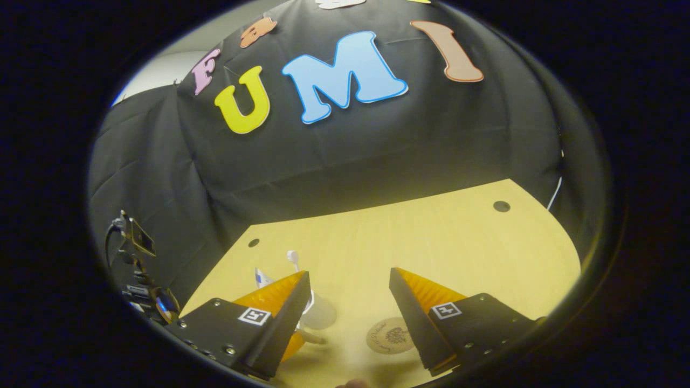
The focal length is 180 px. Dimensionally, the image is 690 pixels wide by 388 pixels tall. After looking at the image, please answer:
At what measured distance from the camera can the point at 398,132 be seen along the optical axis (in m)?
0.453

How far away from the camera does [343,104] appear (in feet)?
1.500

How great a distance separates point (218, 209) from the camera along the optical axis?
0.797 meters

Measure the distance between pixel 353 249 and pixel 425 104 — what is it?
1.608ft

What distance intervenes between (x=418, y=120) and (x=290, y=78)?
1.514 feet

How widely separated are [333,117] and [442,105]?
334mm

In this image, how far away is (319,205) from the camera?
0.682 meters

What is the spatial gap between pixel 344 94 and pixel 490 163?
52.7 cm

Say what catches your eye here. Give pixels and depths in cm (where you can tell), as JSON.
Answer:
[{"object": "cup", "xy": [319, 313], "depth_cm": 20.6}, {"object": "coaster", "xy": [389, 335]}]

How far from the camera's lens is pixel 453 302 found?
6.9 cm

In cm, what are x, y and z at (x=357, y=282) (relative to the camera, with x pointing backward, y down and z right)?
(-31.9, 19.6, 2.6)

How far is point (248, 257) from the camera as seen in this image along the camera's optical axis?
512 mm

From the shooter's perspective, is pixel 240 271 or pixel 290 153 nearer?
pixel 240 271

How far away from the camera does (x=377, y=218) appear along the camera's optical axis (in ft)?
1.708

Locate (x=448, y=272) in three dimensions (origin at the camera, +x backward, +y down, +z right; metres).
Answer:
(-0.259, 0.159, 0.198)

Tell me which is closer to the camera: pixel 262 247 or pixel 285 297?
pixel 285 297

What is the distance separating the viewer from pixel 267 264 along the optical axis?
455 mm

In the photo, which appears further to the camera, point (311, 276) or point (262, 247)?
point (262, 247)
